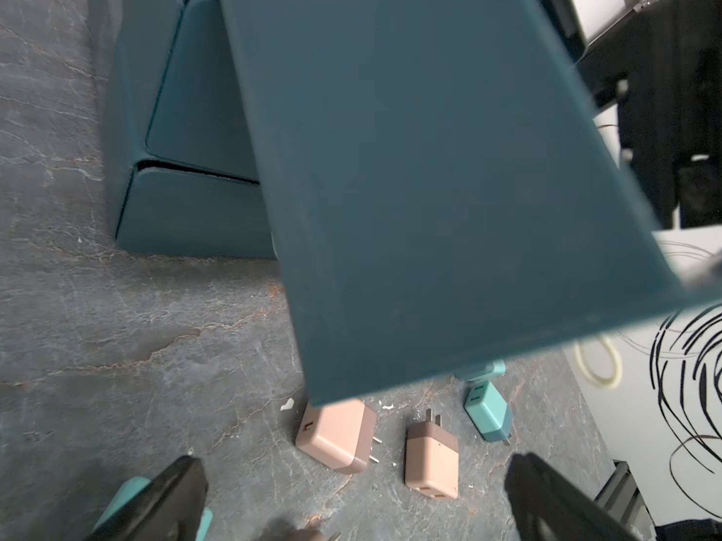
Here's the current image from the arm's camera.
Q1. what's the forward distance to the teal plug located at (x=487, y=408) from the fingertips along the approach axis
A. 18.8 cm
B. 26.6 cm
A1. A

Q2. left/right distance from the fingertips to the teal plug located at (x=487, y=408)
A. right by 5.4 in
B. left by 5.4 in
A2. A

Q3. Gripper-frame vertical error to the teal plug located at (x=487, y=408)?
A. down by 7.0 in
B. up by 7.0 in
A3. A

